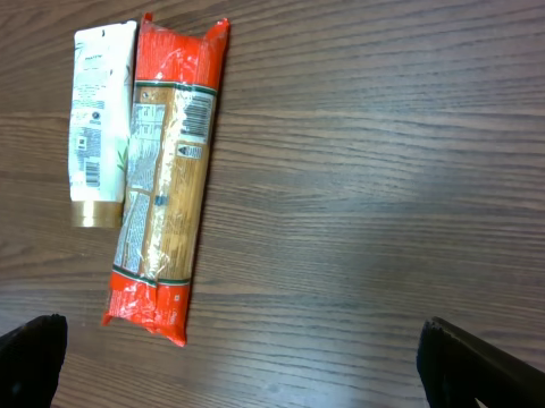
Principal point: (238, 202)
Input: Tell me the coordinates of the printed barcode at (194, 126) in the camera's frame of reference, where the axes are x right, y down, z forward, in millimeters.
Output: (-39, -68, 330)
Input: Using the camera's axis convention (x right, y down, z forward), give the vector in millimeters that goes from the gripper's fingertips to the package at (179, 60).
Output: (-51, -159, 228)
